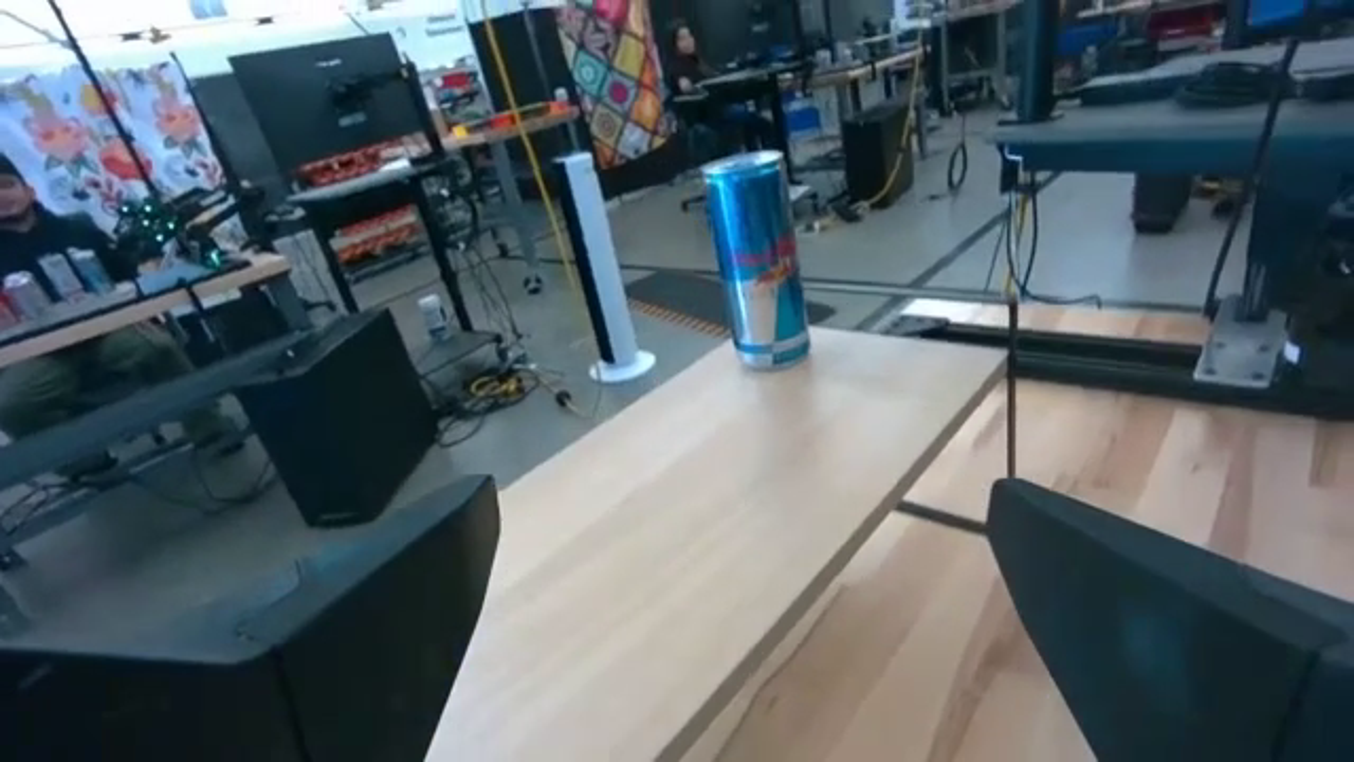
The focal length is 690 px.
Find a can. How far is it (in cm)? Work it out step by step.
Location: (745, 178)
Edges: (740, 154), (774, 367)
Size in pixels = √((774 - 740)² + (367 - 154)²) = 216 px
Actual size ≈ 13.9 cm
Distance = focal length × actual size / size in pixels = 690 × 13.9 / 216 = 44.4 cm
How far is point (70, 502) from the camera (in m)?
2.518
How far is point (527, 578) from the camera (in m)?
0.321
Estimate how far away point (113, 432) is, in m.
2.201
